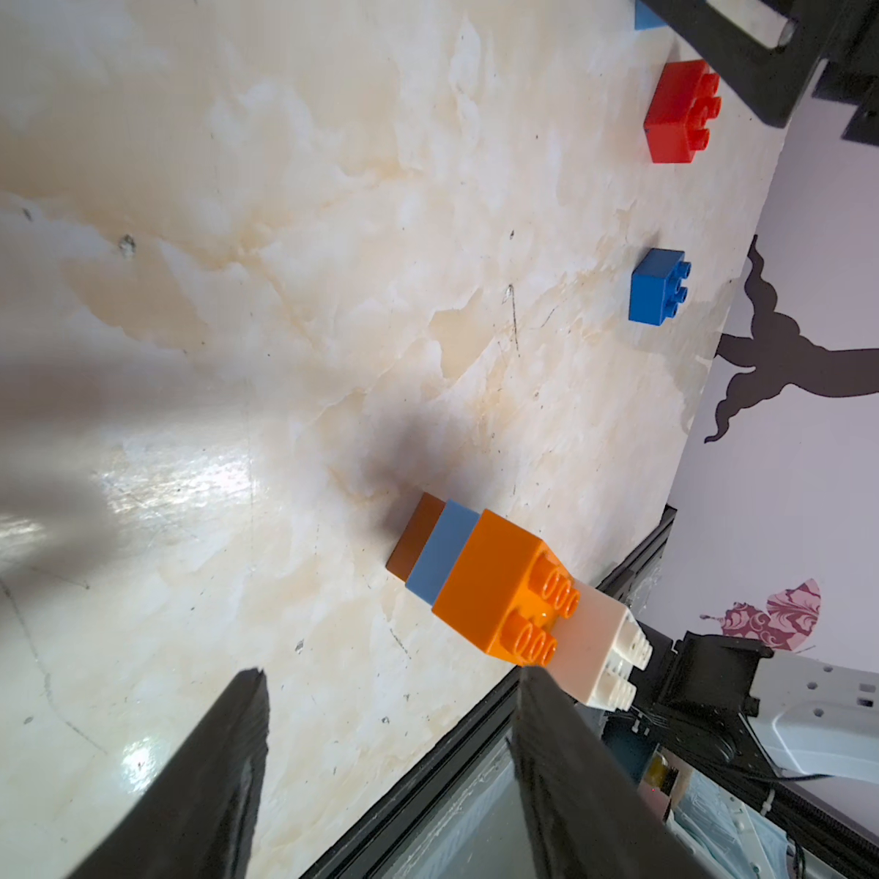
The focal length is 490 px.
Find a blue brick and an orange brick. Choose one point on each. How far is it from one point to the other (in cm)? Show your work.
Blue brick: at (456, 523), depth ≈ 14.5 cm
Orange brick: at (505, 596), depth ≈ 12.8 cm
Difference in the image plane ≈ 1.8 cm
Depth difference = 14.5 − 12.8 = 1.7 cm
Total distance = √(difference in the image plane² + depth difference²) = √(1.8² + 1.7²) = 2.5 cm
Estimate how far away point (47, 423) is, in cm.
8.7
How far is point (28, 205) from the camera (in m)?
0.076
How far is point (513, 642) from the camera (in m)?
0.126
